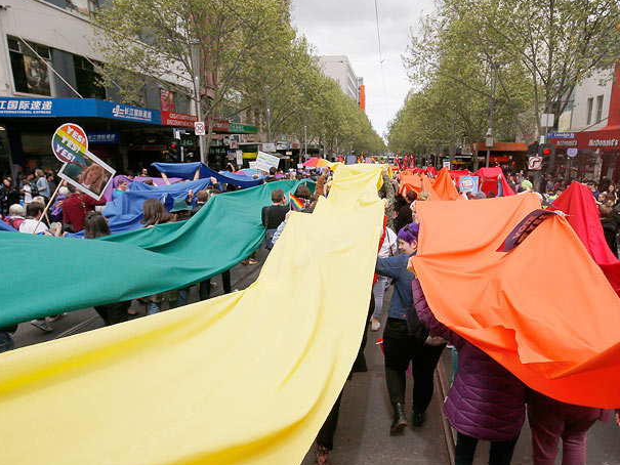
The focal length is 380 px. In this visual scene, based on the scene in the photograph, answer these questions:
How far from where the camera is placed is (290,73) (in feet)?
92.6

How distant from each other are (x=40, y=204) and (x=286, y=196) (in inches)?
187

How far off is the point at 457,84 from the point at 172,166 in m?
22.7

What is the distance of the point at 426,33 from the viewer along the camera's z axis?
2189 cm

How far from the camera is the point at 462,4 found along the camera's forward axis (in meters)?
17.5

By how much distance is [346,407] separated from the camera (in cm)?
420

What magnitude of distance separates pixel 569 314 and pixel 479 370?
665mm

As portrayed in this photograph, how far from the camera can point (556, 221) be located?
2828 mm

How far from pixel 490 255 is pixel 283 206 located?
3.54 metres

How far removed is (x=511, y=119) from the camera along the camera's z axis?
35.9m

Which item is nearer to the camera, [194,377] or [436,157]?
[194,377]

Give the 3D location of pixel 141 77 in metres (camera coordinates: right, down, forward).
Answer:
(-9.89, -9.13, 22.29)

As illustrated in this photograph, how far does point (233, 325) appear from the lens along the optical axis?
2683mm

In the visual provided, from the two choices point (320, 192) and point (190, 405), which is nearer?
point (190, 405)

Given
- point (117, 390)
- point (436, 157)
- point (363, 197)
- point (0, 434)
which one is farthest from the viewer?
point (436, 157)

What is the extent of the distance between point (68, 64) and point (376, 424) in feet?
75.1

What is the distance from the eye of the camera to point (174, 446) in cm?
170

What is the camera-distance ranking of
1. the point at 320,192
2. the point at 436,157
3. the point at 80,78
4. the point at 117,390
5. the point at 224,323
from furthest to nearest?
the point at 436,157, the point at 80,78, the point at 320,192, the point at 224,323, the point at 117,390

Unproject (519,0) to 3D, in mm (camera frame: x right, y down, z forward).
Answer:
(8900, -9882, 16193)

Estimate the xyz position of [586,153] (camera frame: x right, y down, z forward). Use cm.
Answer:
(1637, -470, 2252)

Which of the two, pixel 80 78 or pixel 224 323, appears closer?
pixel 224 323

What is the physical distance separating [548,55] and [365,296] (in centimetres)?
2000

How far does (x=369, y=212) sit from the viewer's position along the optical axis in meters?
5.01
